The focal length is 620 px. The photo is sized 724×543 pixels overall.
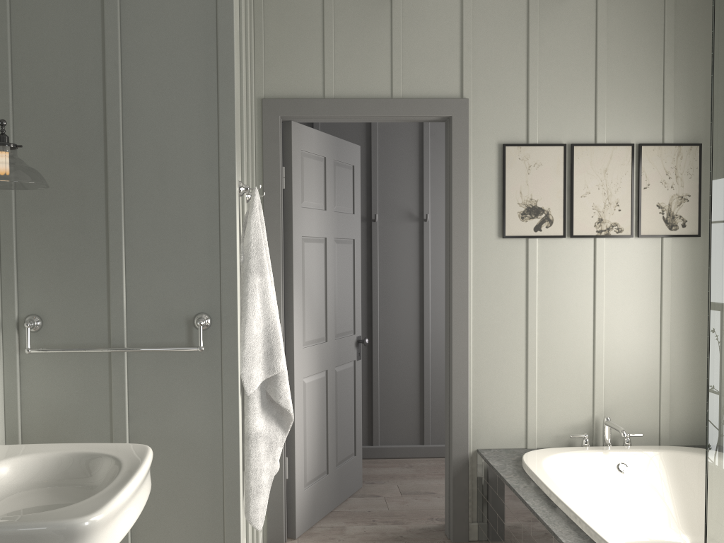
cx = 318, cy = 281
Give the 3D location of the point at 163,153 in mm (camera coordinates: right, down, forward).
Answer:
(-499, -414, 2019)

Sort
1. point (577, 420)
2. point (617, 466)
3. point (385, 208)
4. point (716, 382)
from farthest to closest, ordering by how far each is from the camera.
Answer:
1. point (385, 208)
2. point (577, 420)
3. point (617, 466)
4. point (716, 382)

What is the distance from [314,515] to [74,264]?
1.99m

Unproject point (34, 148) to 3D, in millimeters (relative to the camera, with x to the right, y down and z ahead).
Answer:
(-912, -426, 2008)

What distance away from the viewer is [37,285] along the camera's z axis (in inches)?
79.7

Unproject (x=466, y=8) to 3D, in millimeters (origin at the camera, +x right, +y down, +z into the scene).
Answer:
(724, -1323, 3035)

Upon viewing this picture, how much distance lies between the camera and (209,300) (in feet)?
6.69

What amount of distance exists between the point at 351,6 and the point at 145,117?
4.86 ft

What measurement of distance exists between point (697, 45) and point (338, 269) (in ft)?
6.97

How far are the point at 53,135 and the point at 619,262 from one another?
8.61 ft

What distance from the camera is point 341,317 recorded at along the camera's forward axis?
3.59m

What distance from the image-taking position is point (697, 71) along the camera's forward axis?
3.09m

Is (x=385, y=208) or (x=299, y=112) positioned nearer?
(x=299, y=112)

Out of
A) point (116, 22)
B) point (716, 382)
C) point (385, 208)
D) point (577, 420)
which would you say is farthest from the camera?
point (385, 208)

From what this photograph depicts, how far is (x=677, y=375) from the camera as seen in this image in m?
3.14

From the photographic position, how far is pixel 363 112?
3.03m

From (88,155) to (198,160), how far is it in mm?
351

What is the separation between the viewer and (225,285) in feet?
6.68

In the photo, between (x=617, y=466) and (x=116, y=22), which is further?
(x=617, y=466)

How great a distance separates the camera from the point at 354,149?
12.2 feet

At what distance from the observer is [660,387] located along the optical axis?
3.14m

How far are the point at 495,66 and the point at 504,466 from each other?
191 cm

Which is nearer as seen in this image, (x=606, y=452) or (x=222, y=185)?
(x=222, y=185)
